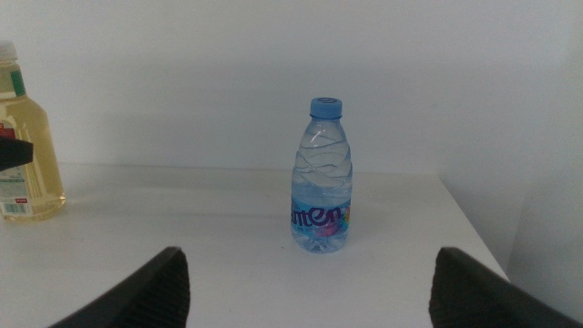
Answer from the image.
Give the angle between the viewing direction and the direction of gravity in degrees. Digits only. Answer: 68
